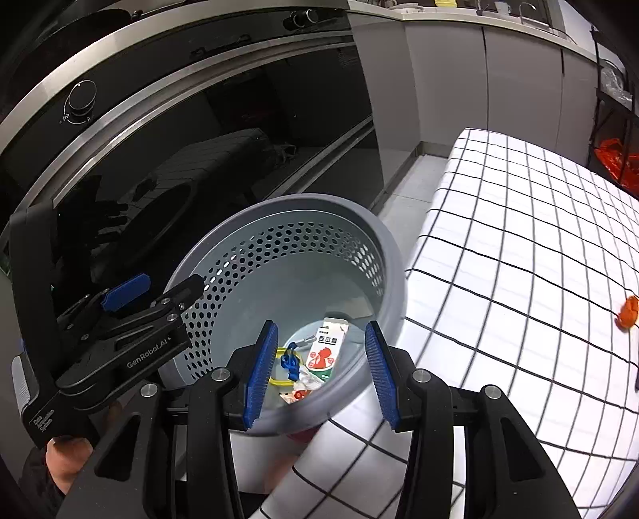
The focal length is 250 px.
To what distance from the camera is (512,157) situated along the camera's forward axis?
0.282 m

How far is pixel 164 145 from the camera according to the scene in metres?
0.263

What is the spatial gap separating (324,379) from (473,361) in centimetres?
26.5

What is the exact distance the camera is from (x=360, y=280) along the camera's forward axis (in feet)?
1.037

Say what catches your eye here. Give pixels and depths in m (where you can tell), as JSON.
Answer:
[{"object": "crumpled wrapper", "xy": [300, 393]}, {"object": "small white carton", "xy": [326, 347], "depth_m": 0.406}, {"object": "grey perforated bin", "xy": [391, 248], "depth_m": 0.201}, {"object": "blue scrap", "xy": [290, 363], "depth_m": 0.400}, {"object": "orange scrap", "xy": [629, 313]}]

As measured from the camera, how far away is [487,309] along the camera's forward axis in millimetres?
166

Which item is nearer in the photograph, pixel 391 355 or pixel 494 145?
pixel 391 355

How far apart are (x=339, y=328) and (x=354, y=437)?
295mm

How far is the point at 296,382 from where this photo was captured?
1.244ft

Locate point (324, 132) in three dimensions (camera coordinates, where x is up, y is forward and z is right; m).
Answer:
(0.331, 0.514, 0.008)

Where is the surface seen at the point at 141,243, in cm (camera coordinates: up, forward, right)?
(4.3, 29.0, -26.3)

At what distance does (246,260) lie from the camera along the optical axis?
345mm

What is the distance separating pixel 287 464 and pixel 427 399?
565 millimetres

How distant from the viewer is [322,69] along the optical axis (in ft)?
1.396

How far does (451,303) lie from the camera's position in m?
0.179

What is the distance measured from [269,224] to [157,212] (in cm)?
17.4

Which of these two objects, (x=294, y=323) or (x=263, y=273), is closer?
(x=263, y=273)

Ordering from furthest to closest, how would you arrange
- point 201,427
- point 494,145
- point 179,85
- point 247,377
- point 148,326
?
point 494,145
point 179,85
point 148,326
point 247,377
point 201,427
